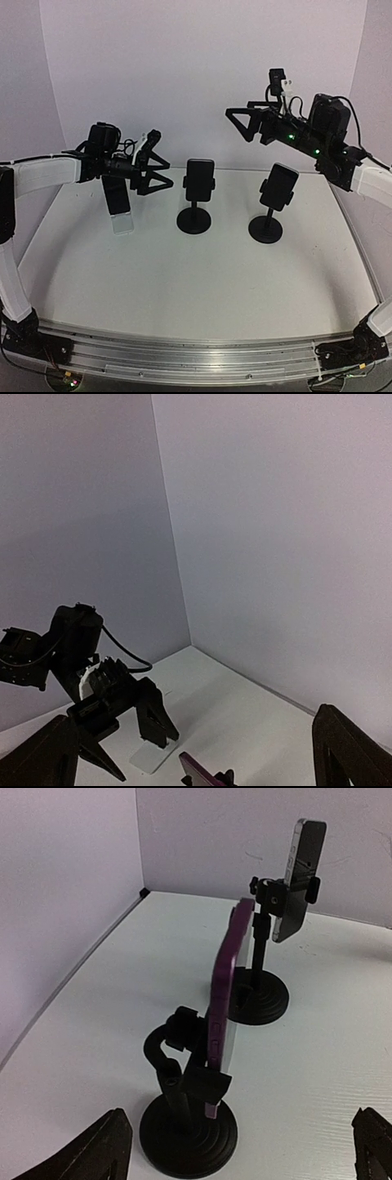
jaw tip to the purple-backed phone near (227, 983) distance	0.067 m.
